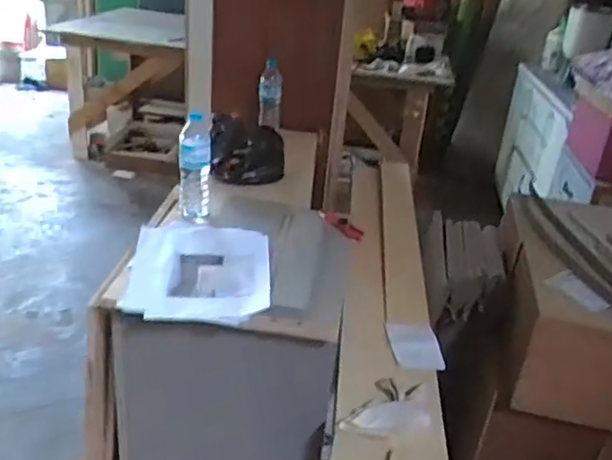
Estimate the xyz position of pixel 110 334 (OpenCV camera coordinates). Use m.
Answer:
(-0.360, 0.193, 1.126)

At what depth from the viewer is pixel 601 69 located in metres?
2.002

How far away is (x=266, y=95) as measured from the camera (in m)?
1.799

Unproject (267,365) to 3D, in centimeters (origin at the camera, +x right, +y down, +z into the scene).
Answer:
(-7.0, 24.6, 111.4)

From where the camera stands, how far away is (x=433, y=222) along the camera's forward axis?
1769mm

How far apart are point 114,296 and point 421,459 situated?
0.611 m

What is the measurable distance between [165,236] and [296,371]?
368 millimetres

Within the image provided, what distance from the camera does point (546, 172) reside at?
260.0cm

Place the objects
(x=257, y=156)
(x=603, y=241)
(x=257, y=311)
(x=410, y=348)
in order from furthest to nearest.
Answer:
(x=603, y=241) > (x=257, y=156) > (x=410, y=348) > (x=257, y=311)

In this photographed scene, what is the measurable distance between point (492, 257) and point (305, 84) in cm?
76.5

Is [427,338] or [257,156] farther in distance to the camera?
[257,156]

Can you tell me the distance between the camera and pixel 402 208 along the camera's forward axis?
6.052 ft

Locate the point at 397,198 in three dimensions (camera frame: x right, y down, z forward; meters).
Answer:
(0.286, -0.099, 1.897)

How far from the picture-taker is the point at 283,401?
1.138 m

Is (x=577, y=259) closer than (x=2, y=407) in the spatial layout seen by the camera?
Yes

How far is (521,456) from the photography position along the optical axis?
1560 millimetres

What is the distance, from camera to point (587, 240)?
169.1 centimetres

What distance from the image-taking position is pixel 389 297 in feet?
4.775

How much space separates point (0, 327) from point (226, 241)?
1.502m

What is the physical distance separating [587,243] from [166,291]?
1.194 m

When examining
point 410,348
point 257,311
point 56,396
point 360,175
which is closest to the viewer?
point 257,311

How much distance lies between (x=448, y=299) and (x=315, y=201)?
1.944ft

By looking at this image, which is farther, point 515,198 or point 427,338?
point 515,198
